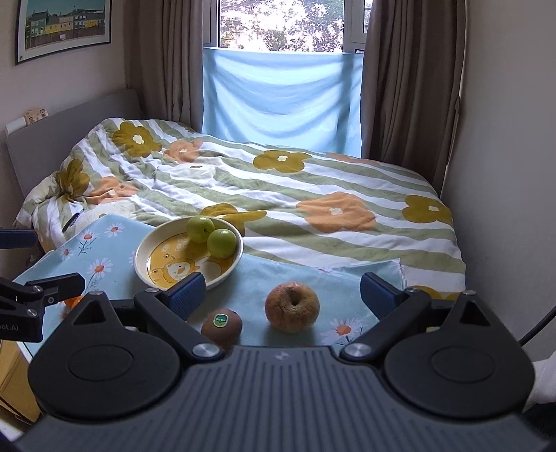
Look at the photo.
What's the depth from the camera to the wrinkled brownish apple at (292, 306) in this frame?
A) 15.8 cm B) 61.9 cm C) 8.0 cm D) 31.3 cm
D)
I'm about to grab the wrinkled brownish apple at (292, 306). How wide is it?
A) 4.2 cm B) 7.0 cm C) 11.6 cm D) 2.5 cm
B)
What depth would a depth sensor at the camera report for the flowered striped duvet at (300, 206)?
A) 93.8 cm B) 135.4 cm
A)
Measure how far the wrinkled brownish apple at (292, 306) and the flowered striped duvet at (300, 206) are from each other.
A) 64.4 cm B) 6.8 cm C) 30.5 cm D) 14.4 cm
A)
